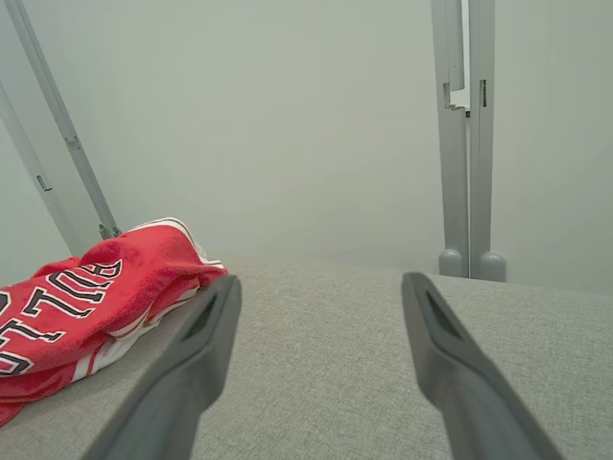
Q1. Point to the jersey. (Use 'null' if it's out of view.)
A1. (x=53, y=322)

